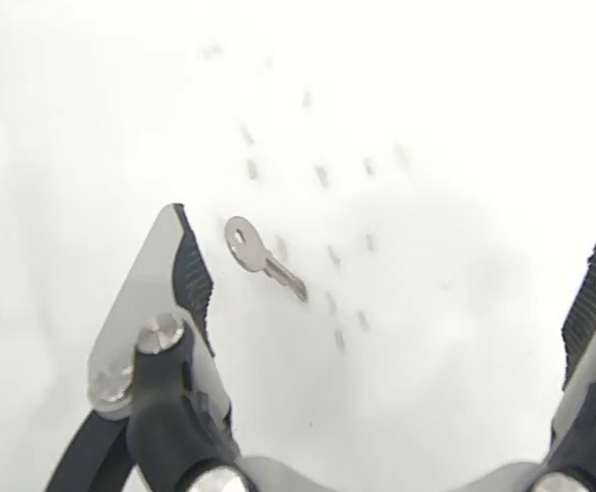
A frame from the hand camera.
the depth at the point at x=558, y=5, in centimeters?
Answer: 17.2 cm
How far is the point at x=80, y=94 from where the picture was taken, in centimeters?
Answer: 18.0 cm
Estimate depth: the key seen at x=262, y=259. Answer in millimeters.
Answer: 170 mm
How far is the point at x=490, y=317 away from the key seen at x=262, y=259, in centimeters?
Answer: 8.2 cm
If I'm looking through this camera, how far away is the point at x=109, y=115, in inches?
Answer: 7.0 in
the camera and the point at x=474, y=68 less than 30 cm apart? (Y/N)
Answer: Y
